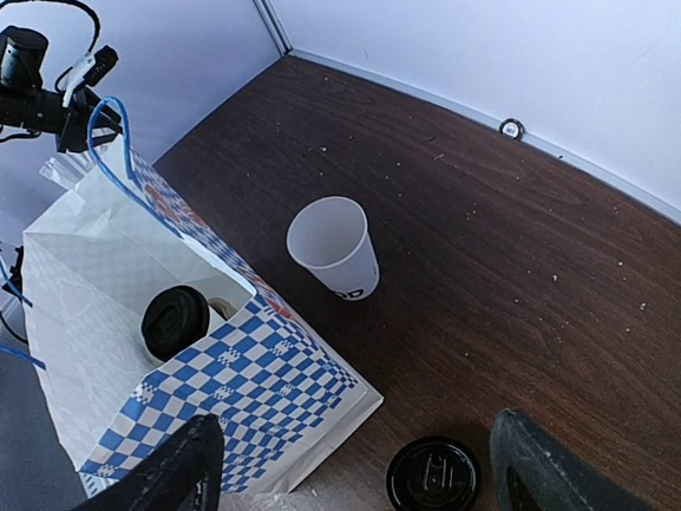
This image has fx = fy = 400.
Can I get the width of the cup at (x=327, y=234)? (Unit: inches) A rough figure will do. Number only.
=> 3
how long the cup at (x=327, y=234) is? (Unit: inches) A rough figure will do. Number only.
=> 5
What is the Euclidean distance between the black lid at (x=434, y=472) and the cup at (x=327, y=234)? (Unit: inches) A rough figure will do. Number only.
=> 11
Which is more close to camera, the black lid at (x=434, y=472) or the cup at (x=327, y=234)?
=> black lid
